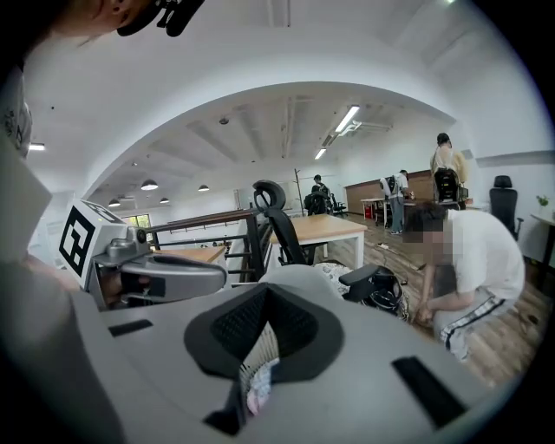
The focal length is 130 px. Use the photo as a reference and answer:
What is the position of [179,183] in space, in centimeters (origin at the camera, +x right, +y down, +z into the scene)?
(-445.4, -184.3, 541.7)

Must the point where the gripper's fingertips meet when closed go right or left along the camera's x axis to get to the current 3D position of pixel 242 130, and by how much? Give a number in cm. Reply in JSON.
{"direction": "left", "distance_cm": 87.3}

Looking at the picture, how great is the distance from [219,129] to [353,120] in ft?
11.332

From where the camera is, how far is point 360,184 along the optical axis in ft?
13.872

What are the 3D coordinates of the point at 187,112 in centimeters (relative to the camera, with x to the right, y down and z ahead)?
(-82.8, -107.0, 92.0)

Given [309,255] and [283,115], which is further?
[283,115]

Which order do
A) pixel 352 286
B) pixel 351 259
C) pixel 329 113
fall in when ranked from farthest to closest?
pixel 329 113 → pixel 351 259 → pixel 352 286

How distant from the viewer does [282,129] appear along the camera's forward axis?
3.504m

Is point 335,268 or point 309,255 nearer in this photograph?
point 335,268

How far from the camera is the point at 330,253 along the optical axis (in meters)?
2.156

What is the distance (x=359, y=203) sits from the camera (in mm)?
4534

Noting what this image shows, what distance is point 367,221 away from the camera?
3.668m

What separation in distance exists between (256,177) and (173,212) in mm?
4514

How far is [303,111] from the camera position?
267.0cm

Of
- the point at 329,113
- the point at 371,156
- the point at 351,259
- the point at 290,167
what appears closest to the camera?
the point at 351,259

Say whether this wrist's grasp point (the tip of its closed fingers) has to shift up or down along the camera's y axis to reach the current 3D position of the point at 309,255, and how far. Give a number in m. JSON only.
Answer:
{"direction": "down", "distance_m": 0.238}

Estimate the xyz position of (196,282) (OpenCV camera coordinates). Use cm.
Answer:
(-8.4, 6.7, 12.6)

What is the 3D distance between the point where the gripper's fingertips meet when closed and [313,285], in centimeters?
36.8

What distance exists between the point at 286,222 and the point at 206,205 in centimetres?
595.5

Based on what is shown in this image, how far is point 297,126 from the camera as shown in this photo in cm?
336.6

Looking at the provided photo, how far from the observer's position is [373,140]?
301.1 cm

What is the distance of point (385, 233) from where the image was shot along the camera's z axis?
2381mm

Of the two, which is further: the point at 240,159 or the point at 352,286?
the point at 240,159

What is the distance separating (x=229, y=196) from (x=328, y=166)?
4.400 m

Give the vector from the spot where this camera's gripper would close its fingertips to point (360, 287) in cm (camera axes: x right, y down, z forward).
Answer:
(43.1, 26.5, 41.8)

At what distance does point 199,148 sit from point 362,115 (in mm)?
4959

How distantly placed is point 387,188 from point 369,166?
1730 millimetres
